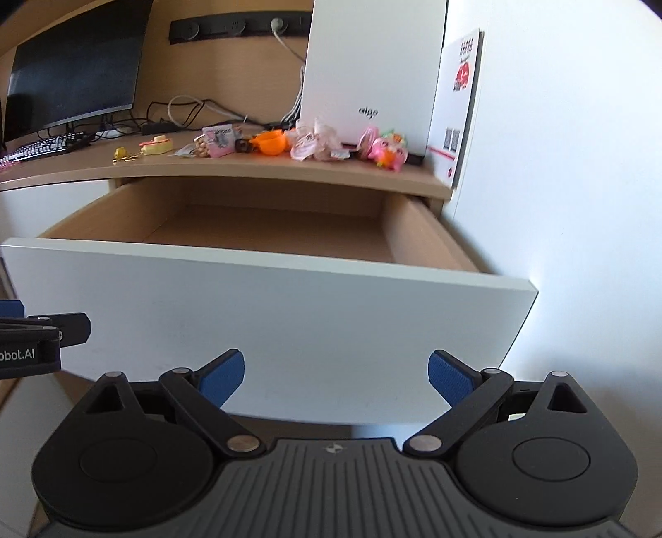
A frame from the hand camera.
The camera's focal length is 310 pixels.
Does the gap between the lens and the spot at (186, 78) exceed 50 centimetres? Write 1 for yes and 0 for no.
1
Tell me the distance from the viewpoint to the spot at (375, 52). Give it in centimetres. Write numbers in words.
thirty-eight centimetres
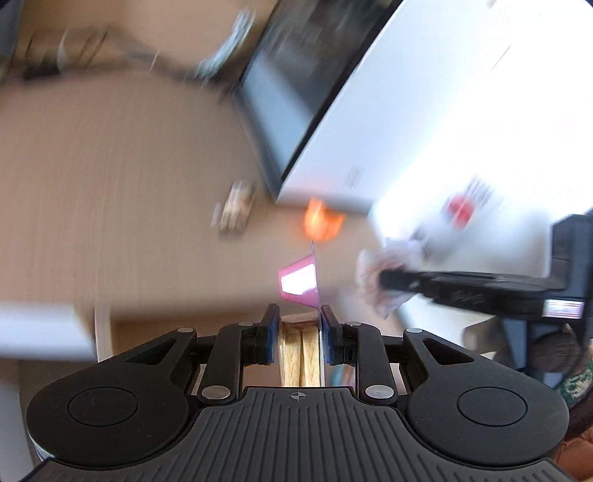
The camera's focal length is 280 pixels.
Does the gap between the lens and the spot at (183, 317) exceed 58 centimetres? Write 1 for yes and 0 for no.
0
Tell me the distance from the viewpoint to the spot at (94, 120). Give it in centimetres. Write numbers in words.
thirty-six centimetres
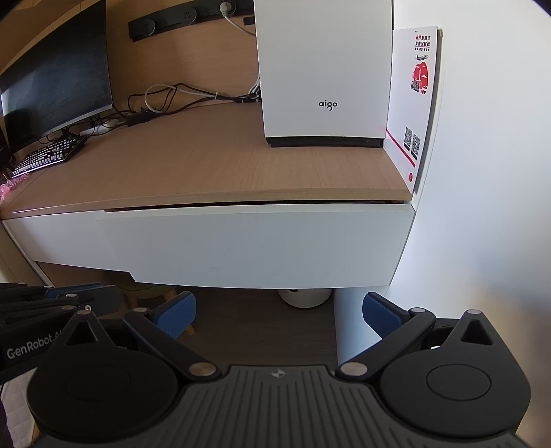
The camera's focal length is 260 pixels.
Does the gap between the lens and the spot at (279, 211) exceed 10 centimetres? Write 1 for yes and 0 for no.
1
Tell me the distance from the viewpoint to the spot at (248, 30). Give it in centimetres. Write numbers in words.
fifty-seven centimetres
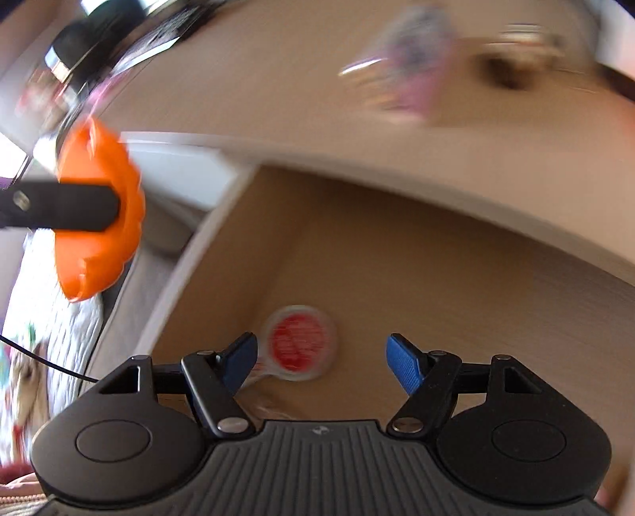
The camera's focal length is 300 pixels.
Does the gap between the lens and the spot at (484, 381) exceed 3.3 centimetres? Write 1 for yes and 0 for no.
1
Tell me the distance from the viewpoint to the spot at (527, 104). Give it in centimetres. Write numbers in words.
fourteen centimetres
